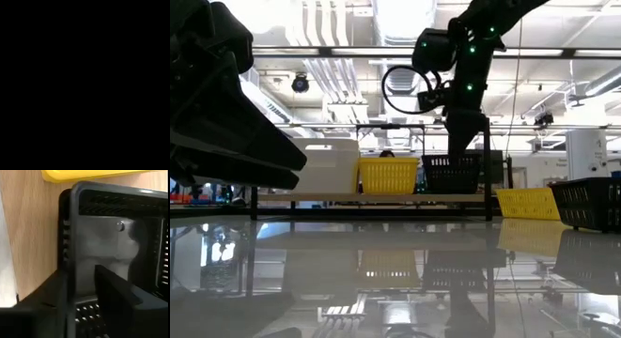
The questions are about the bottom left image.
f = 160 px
The distance from the gripper fingertips to the black slotted basket at pixel (x=146, y=242) is what?
That's about 0.123 meters.
